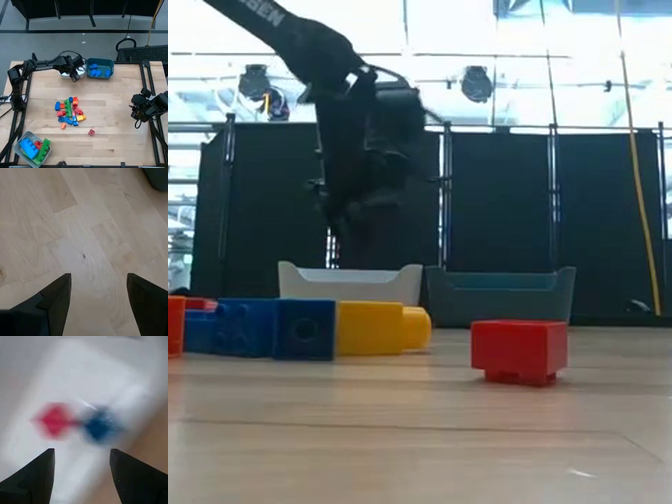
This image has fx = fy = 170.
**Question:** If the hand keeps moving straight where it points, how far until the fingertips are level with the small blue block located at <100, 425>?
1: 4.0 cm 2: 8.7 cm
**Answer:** 2: 8.7 cm

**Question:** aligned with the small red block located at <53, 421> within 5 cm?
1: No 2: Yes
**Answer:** 2: Yes

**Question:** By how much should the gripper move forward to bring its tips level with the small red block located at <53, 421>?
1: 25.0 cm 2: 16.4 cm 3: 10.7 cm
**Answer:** 3: 10.7 cm

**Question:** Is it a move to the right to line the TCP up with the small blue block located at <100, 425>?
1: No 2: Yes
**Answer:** 2: Yes

